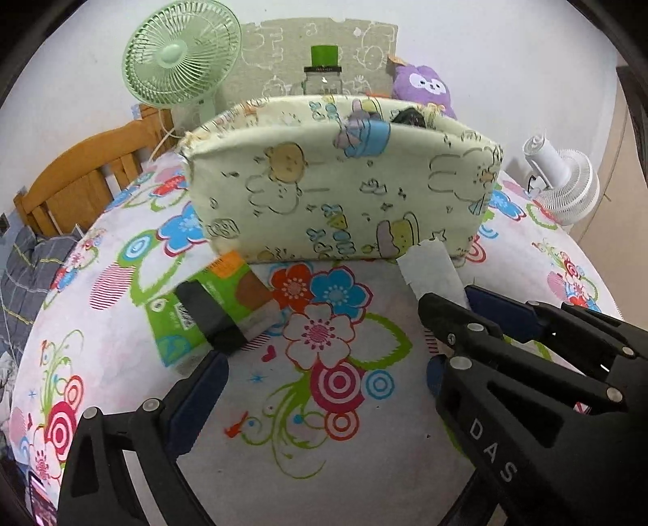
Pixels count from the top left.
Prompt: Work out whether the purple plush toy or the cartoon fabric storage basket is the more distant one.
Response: the purple plush toy

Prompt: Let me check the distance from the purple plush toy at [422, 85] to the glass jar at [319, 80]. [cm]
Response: 22.8 centimeters

